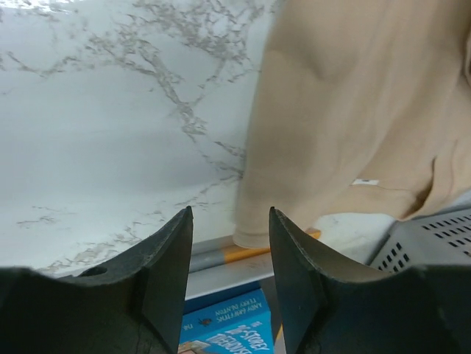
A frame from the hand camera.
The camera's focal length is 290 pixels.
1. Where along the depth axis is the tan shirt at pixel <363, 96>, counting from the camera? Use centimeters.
17.5
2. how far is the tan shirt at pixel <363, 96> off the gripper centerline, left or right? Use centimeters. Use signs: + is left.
-8.2
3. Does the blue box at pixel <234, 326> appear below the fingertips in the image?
yes
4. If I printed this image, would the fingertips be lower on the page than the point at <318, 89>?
yes
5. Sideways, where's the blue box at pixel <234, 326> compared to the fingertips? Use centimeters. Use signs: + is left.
-0.2
